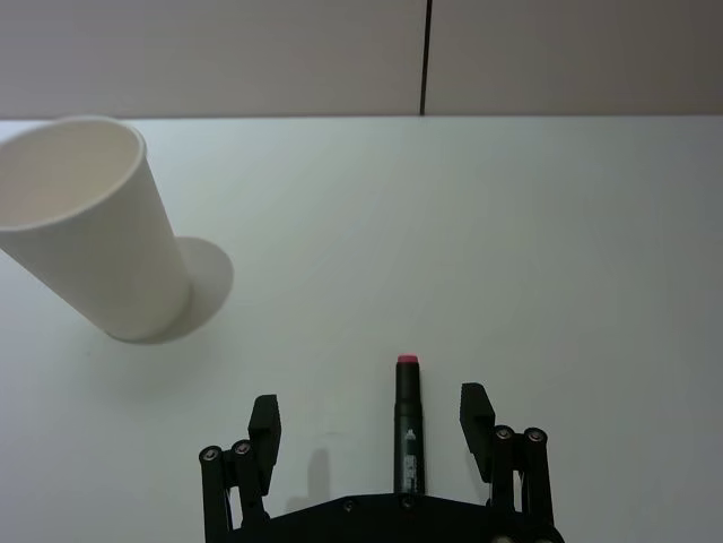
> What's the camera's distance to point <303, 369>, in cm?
31 centimetres
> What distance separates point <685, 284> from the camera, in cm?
35 centimetres
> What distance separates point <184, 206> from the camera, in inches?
16 inches
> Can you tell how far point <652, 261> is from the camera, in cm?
36 centimetres
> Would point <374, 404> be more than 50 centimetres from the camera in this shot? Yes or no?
No
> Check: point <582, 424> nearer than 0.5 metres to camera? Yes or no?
Yes
